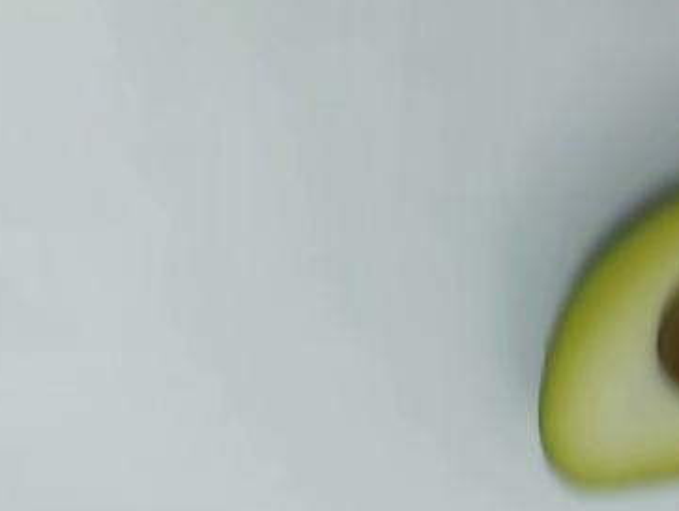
Relative to the camera, pixel [14, 328] sits at a depth of 11 in.
Relative to the camera, pixel [474, 146] sits at a depth of 10 in.
Relative to the camera, pixel [640, 440] sits at a depth of 10 in.
Relative to the camera, pixel [53, 90] sits at a depth of 10 in.
